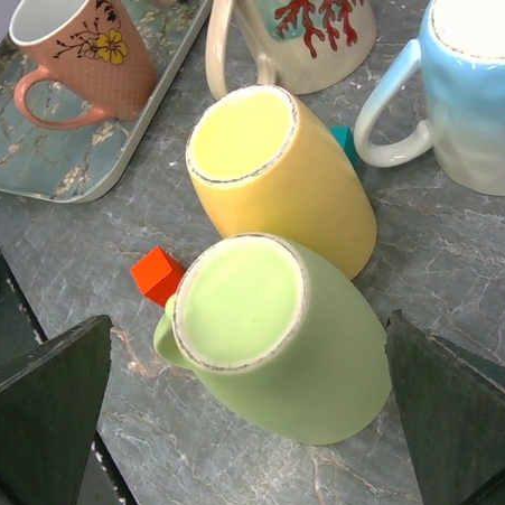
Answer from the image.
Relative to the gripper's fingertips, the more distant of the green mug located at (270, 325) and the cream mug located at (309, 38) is the cream mug.
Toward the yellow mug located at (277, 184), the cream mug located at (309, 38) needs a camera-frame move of 2.7 cm to the left, 11.5 cm down and 10.9 cm back.
